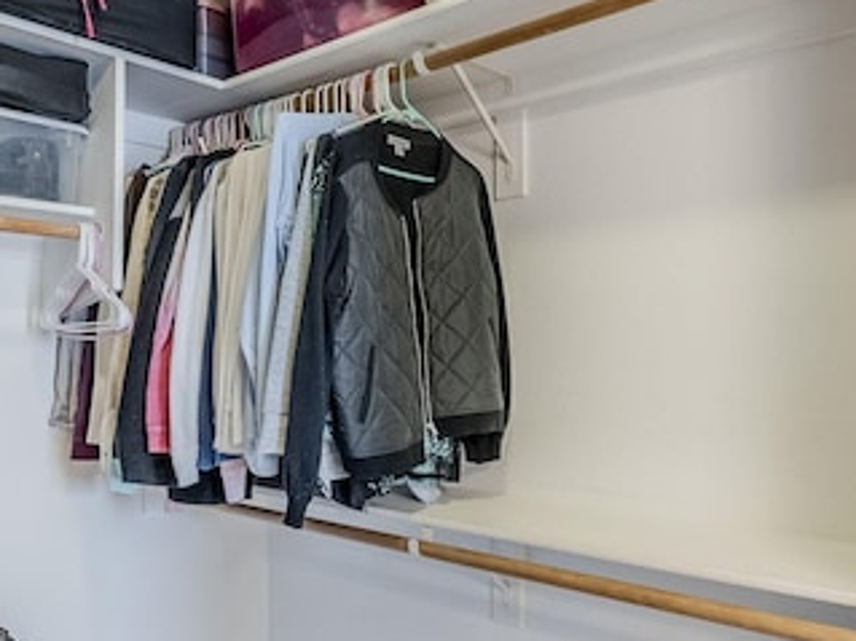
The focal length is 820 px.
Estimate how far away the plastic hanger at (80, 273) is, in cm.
175.8
